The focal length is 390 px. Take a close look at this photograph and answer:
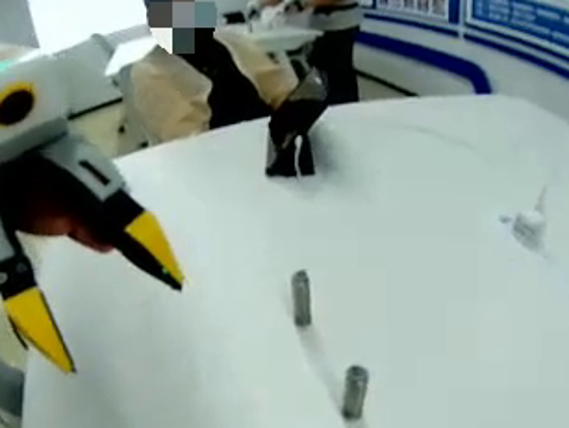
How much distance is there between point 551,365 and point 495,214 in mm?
240

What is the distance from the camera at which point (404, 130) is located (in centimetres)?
70.1

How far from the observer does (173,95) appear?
0.948 metres

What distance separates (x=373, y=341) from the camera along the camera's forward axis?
1.031ft

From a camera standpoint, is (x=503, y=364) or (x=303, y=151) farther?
(x=303, y=151)

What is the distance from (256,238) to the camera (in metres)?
0.450

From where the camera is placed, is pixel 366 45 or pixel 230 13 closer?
pixel 230 13

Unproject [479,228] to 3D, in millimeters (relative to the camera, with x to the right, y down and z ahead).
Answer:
(239, 7, 441)

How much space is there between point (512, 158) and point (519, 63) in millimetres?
1980

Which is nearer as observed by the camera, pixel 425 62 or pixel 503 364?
pixel 503 364

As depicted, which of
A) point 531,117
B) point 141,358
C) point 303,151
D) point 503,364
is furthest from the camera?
point 531,117

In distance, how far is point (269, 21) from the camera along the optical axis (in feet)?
7.642

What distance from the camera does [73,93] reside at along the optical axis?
382.9cm

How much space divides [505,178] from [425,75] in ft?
9.036

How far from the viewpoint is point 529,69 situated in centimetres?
196.7

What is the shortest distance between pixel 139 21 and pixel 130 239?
4.351 m

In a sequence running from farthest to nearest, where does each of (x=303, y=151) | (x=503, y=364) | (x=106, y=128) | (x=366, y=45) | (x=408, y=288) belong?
(x=366, y=45)
(x=106, y=128)
(x=303, y=151)
(x=408, y=288)
(x=503, y=364)

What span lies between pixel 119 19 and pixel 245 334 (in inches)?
170.72

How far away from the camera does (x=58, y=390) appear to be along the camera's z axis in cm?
28.9

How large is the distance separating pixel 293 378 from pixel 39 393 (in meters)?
0.243

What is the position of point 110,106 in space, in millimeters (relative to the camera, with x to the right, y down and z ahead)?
(-1931, -1327, 4046)

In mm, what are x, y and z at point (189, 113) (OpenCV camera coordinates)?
(-231, -261, 944)

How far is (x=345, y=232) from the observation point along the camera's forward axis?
44.6 cm
